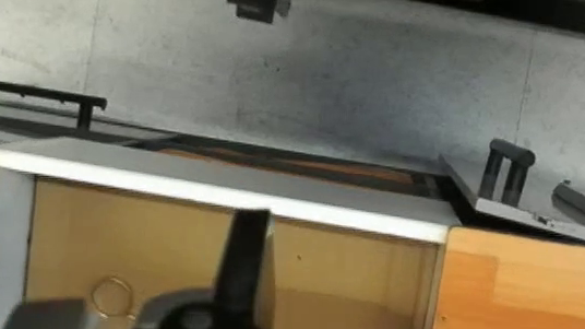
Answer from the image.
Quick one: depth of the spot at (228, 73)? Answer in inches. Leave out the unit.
45.8

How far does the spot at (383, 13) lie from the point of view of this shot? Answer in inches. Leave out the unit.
44.5

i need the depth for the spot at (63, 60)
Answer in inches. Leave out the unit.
47.3

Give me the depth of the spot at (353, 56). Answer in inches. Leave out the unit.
44.8

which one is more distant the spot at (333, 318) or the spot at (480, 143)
spot at (480, 143)

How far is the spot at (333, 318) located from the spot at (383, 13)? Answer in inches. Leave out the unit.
23.3

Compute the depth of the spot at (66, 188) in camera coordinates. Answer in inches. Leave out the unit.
26.9

